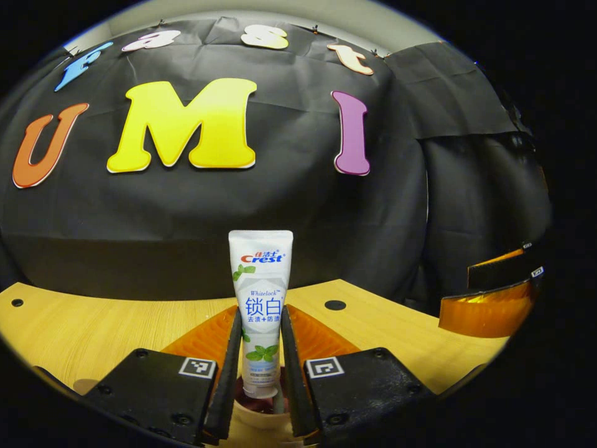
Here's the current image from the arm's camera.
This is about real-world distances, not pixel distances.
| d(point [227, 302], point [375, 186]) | 64.7 cm |
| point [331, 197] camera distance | 59.3 cm |
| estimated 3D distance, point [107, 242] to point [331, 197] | 63.2 cm |
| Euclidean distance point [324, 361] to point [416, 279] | 100.8 cm |
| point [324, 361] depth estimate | 6.5 cm |
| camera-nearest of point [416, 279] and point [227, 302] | point [227, 302] |
